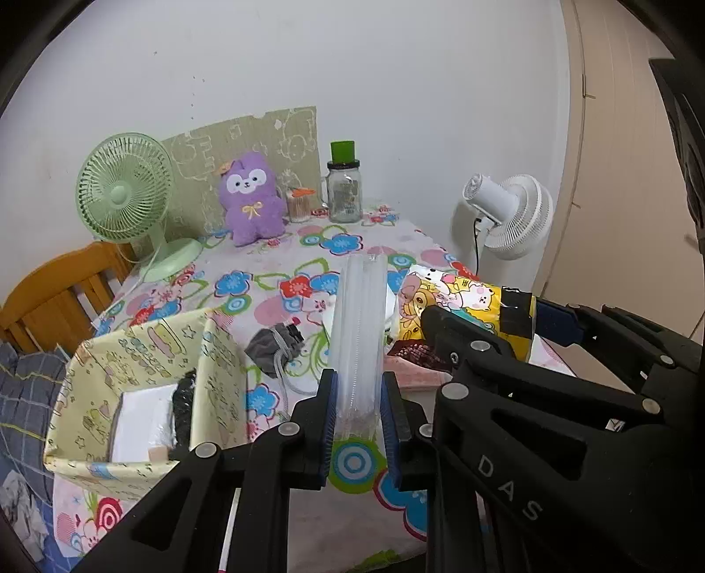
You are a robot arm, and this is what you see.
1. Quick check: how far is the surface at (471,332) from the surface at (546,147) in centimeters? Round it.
124 cm.
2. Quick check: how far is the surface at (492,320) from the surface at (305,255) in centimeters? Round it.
42 cm.
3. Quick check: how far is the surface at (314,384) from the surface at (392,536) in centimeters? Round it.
17 cm.
